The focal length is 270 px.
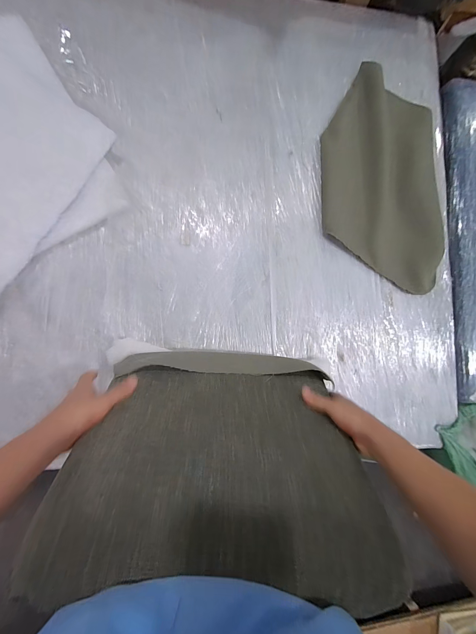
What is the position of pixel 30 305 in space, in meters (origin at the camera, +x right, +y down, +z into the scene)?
(-0.448, -0.026, 0.593)

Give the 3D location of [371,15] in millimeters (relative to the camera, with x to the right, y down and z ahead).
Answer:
(373, -847, 769)

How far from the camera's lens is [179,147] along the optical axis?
66.4cm

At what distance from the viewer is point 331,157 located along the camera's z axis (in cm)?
69.8

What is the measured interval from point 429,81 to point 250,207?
24.90 inches

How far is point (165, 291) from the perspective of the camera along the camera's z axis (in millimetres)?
634

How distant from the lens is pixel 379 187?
69.6 cm

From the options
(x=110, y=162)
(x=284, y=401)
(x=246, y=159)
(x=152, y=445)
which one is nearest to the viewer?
(x=152, y=445)

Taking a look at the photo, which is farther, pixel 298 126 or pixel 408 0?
pixel 408 0

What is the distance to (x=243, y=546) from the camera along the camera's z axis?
11.56 inches

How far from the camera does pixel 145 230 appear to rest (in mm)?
636

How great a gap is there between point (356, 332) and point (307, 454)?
373 mm

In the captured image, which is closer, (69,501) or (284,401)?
(69,501)

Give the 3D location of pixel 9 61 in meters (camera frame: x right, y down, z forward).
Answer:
(-0.499, -0.560, 0.600)

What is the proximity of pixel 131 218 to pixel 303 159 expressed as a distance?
451 mm

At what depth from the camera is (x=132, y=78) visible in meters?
0.661

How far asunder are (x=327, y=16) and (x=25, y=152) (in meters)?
0.836

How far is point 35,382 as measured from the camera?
22.94 inches

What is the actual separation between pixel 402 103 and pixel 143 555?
1.076 m

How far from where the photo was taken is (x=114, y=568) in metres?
0.264

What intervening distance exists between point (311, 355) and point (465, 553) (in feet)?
1.354

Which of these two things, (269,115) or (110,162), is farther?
(269,115)

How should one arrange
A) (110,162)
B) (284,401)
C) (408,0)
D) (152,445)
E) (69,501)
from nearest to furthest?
(69,501)
(152,445)
(284,401)
(110,162)
(408,0)
